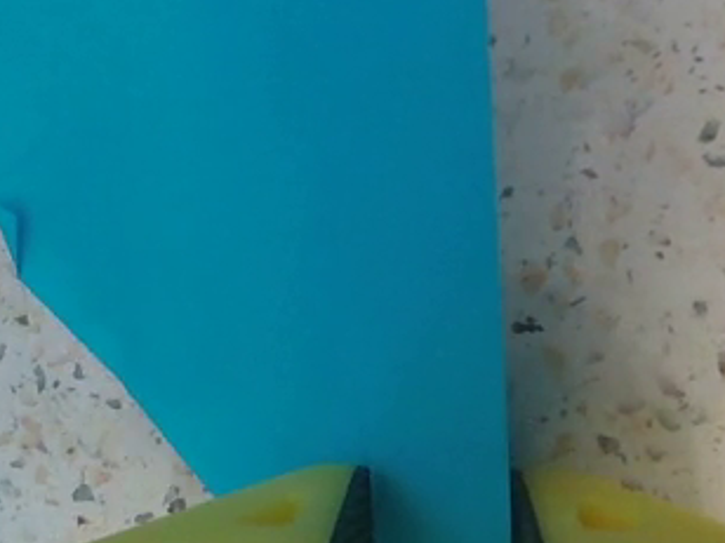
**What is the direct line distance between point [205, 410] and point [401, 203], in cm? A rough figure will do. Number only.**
3

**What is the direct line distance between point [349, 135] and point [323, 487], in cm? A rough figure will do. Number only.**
3

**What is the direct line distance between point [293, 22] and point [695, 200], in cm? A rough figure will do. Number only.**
4

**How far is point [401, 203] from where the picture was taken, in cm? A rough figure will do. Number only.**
9

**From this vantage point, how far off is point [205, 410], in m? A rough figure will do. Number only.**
0.11

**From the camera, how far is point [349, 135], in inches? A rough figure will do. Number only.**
4

